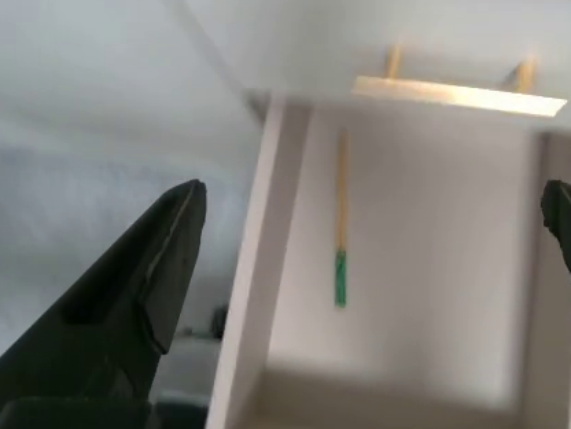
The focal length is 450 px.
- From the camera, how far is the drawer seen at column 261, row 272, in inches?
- 19.1 inches
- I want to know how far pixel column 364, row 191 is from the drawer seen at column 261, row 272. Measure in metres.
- 0.185 metres
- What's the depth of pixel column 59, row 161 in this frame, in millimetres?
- 1094 millimetres
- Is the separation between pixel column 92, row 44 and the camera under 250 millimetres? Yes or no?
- No
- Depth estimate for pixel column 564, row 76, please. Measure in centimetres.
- 29.6 centimetres
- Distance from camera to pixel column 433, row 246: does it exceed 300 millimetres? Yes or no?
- Yes
